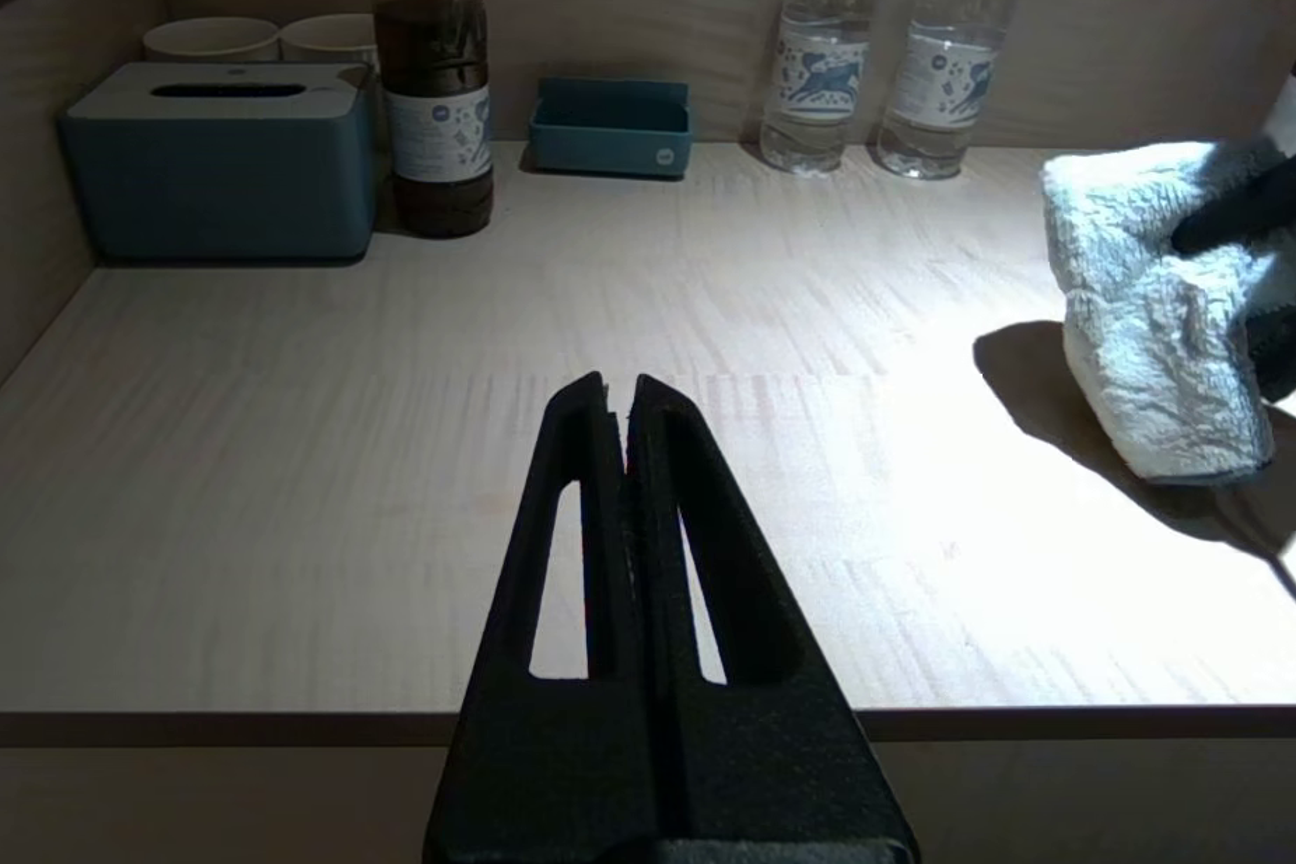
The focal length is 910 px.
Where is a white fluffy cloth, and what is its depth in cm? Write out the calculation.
Pixel: (1159, 308)
Edge pixels: (1194, 143), (1237, 478)
Apparent size = sqrt((1237 - 1194)^2 + (478 - 143)^2) = 338 px
Real size: about 13.6 cm
Distance from the camera = focal length * real size / apparent size = 910 * 13.6 / 338 = 36.6 cm
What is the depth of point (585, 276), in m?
0.48
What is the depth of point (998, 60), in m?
0.61
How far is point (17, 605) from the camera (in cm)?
30.4
